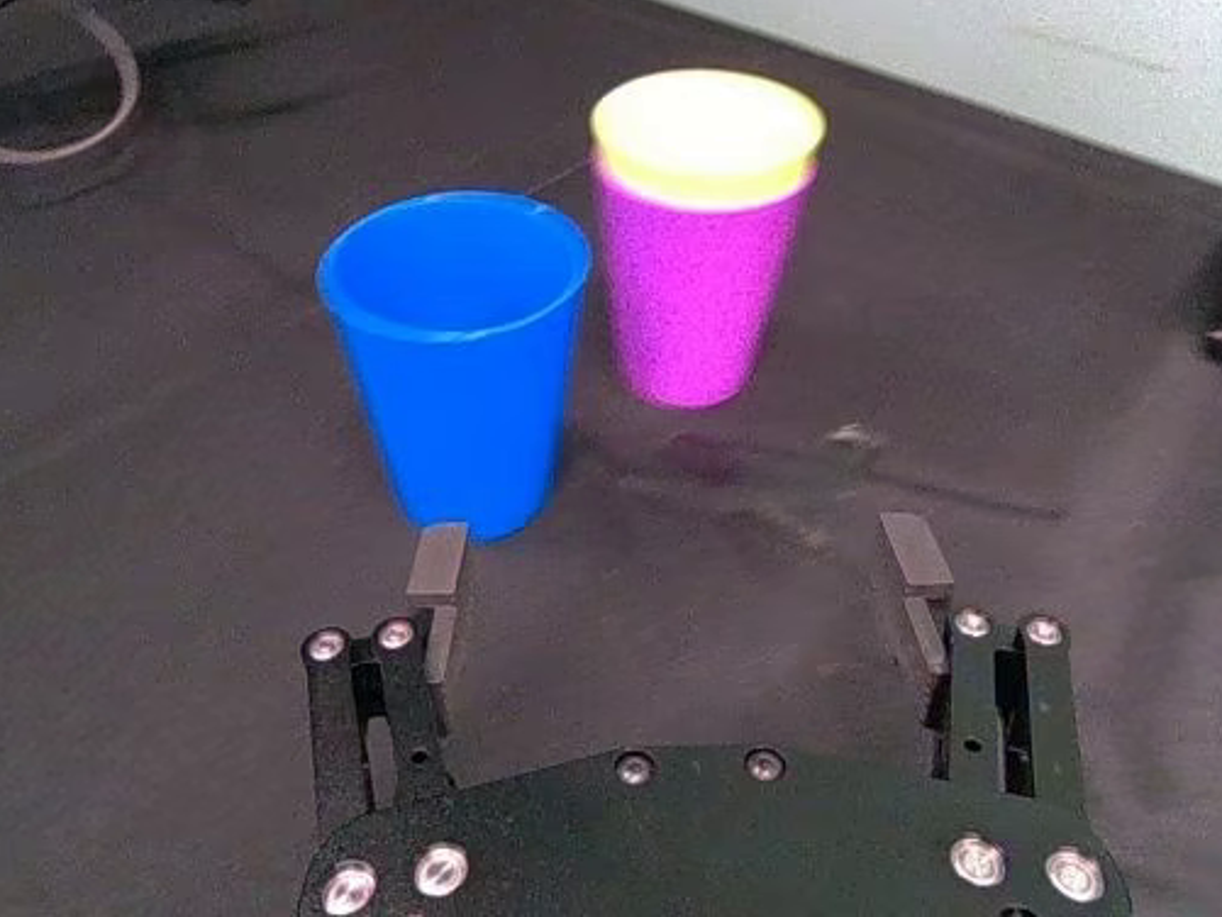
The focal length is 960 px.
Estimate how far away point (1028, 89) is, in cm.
75.1
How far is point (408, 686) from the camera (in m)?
0.150
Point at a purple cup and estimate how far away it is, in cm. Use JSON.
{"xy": [696, 296], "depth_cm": 27.9}
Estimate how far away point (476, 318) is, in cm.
28.1
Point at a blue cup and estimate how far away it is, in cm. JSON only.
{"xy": [462, 347], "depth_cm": 21.3}
